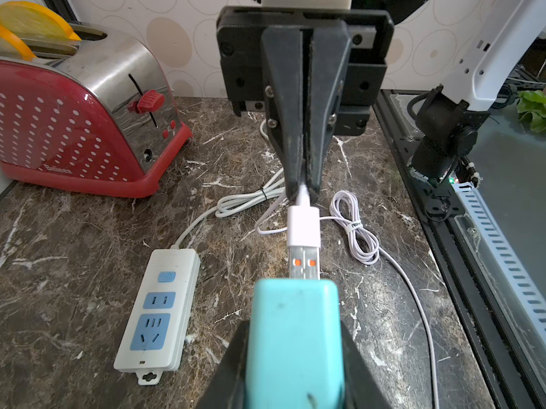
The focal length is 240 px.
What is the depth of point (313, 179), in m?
0.105
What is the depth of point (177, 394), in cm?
25.4
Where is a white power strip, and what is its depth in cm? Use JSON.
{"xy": [156, 311], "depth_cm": 27.4}
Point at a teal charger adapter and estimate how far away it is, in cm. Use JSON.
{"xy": [293, 334], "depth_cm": 6.5}
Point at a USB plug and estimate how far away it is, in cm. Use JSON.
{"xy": [303, 225], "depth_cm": 9.6}
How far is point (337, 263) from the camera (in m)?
0.353
